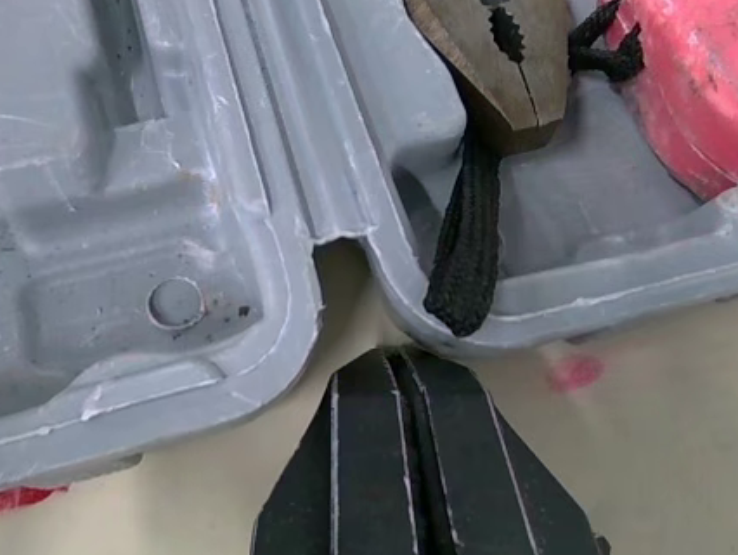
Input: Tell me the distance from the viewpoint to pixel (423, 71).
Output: 10.2cm.
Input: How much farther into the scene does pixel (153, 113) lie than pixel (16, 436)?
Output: 2.7cm.
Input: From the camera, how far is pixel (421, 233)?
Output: 9.9cm.
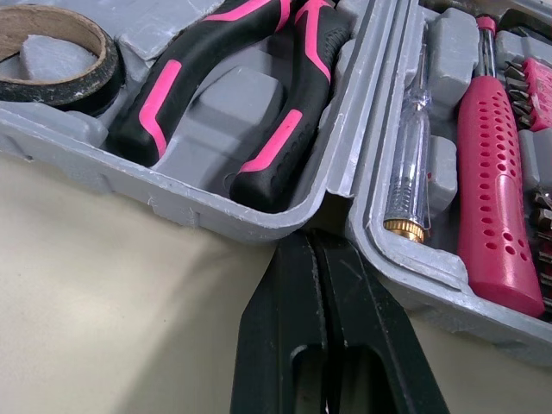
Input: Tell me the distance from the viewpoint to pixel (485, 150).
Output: 11.3cm.
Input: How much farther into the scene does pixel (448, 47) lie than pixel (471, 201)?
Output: 3.8cm.
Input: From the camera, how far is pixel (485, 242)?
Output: 9.3cm.
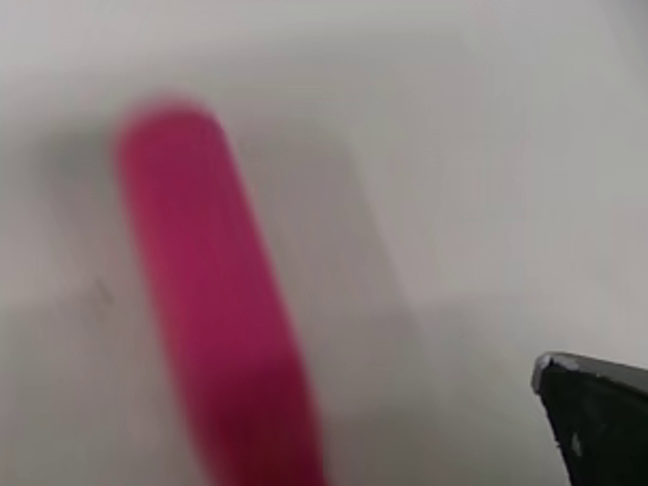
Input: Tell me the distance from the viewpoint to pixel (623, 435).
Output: 8.7cm.
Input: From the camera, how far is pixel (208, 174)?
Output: 15.4cm.
